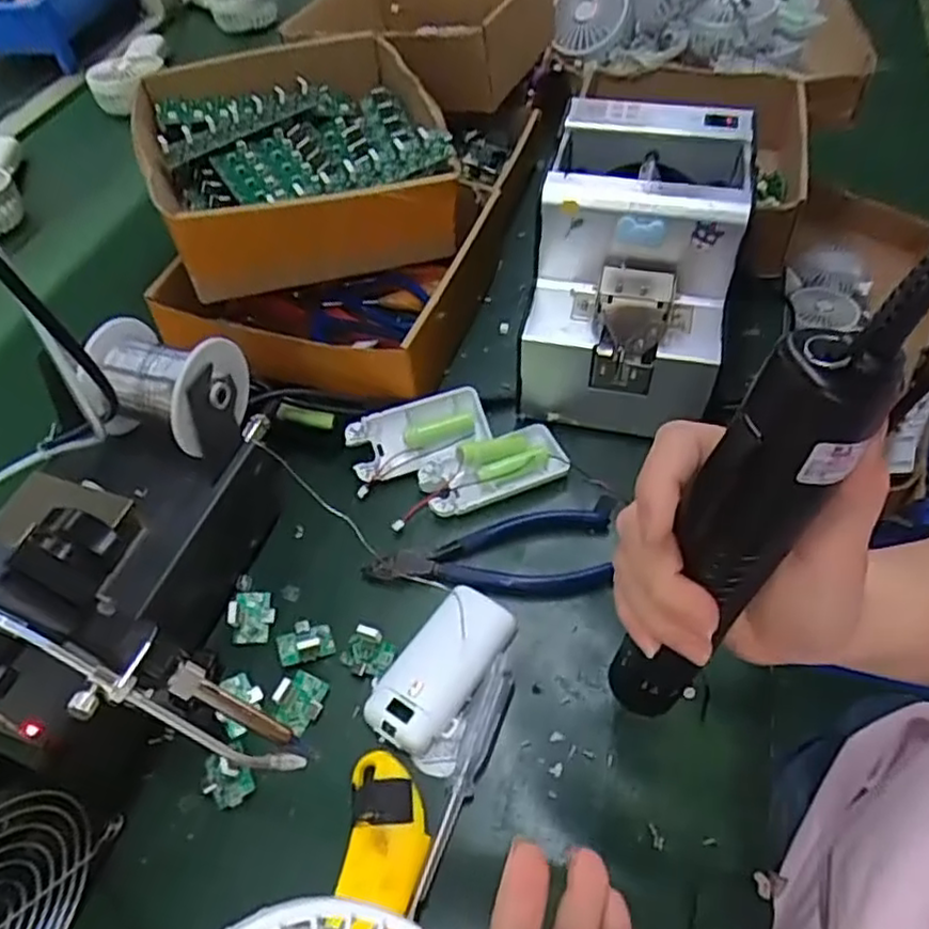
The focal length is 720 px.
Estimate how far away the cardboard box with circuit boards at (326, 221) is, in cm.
55.7
